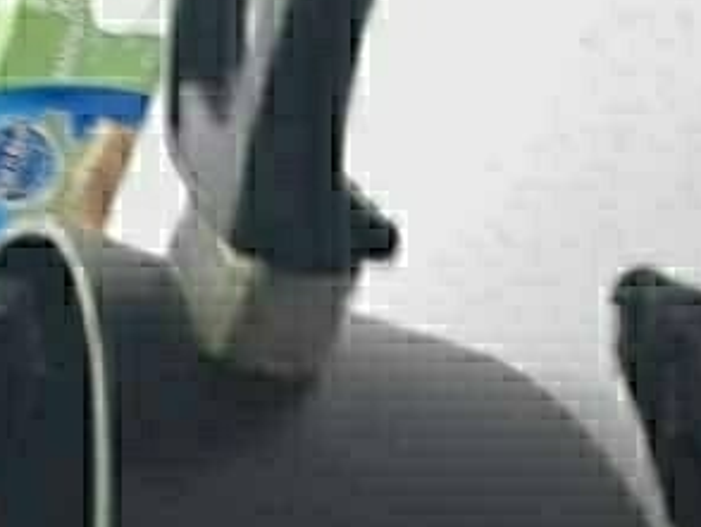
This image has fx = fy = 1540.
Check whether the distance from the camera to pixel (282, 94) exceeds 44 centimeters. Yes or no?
No.
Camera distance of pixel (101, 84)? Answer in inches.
27.2
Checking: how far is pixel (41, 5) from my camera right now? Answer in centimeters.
67.3
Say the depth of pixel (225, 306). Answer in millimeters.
244
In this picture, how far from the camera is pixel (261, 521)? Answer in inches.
8.6
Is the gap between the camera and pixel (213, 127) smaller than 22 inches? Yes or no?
Yes.
